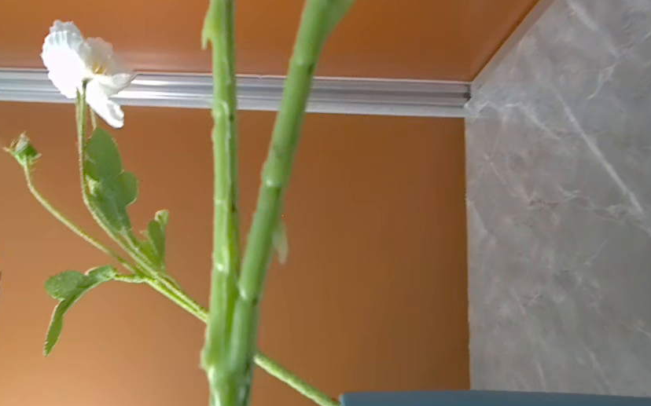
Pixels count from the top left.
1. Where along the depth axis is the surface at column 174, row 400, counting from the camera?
The camera is 81.7 cm from the surface at column 174, row 400.
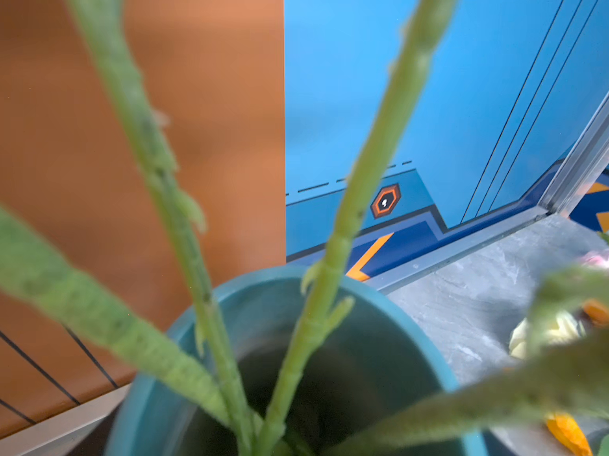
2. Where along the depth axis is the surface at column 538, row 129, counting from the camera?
The camera is 41.6 cm from the surface at column 538, row 129.
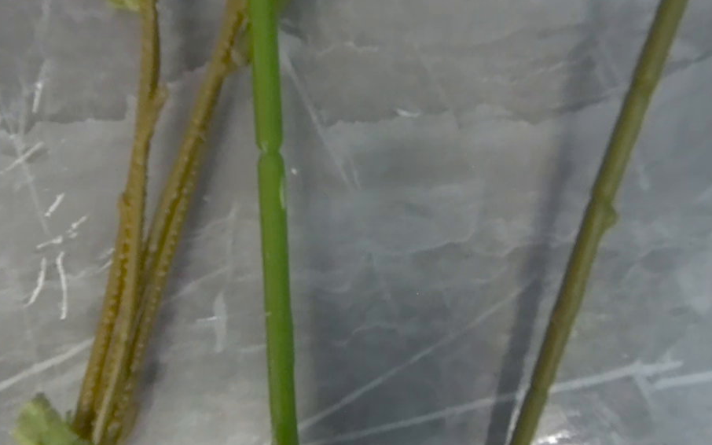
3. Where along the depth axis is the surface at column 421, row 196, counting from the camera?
The camera is 10.6 cm from the surface at column 421, row 196.
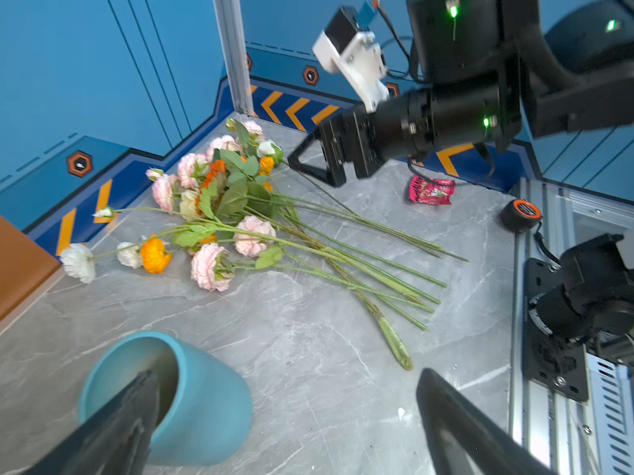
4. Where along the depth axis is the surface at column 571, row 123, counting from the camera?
The camera is 20.4 cm from the surface at column 571, row 123.
